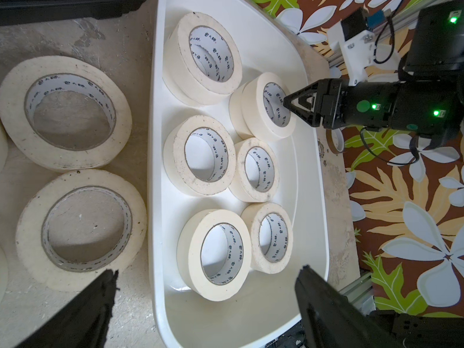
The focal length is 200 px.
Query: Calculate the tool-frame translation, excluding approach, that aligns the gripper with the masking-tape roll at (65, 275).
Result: left by 14 centimeters, down by 8 centimeters
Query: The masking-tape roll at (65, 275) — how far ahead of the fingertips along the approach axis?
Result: 6 centimeters
